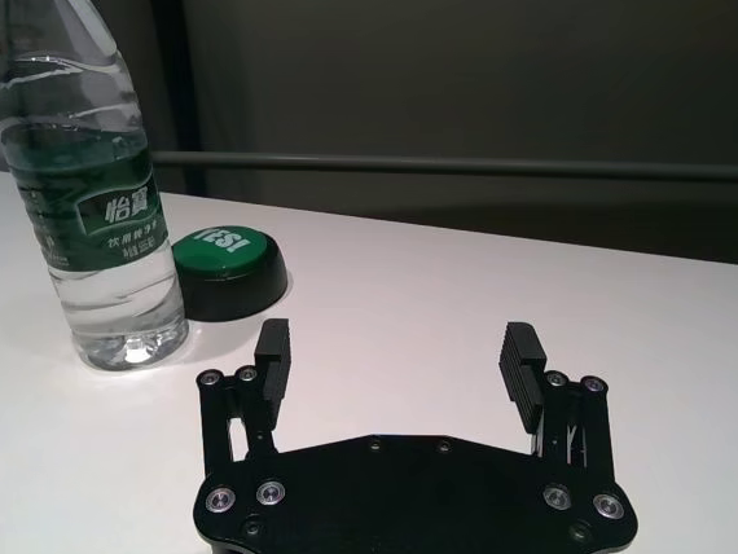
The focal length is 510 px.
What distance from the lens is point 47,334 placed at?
327 millimetres

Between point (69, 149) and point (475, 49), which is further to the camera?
point (475, 49)

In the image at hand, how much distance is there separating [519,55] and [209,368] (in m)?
0.725

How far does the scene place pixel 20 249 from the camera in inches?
16.75

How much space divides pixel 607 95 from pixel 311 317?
2.302ft

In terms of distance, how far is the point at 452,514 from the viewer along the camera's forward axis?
0.331 ft

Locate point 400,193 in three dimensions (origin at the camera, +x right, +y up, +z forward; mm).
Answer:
(60, 159, 972)

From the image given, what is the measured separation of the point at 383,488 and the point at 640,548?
16.5 cm

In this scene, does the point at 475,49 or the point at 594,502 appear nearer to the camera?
the point at 594,502

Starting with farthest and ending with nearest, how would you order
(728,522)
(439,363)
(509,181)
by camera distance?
(509,181)
(439,363)
(728,522)

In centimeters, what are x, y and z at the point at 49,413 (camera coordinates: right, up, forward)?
(-17.1, -7.3, 26.9)

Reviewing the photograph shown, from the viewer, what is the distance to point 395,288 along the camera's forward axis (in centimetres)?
37.6

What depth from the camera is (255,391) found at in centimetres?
14.5

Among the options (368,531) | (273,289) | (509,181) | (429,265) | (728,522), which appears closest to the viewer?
(368,531)

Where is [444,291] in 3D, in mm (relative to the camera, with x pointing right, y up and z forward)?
(55, -11, 372)

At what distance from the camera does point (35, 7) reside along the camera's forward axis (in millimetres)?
208

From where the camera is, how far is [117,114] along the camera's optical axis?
23.7 centimetres

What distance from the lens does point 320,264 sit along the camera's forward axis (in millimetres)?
406

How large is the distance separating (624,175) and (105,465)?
27.16 inches

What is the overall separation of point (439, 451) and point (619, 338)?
0.255 meters

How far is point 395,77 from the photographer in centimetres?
85.2

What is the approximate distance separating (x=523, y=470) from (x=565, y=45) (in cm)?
82.8

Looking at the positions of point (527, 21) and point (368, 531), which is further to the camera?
point (527, 21)
